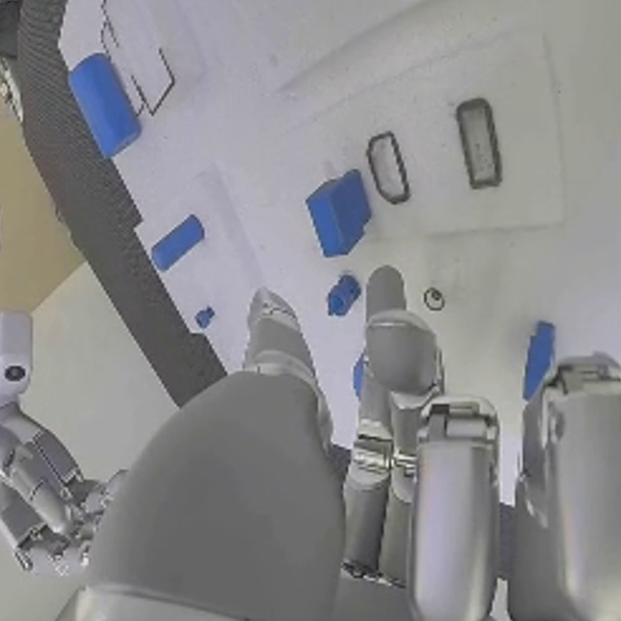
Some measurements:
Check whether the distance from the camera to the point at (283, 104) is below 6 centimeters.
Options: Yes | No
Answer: No
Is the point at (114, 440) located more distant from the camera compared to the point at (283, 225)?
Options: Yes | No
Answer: Yes
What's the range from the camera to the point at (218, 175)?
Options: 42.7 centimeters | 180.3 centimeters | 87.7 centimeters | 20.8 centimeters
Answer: 20.8 centimeters
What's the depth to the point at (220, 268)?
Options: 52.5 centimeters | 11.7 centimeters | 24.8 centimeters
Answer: 24.8 centimeters
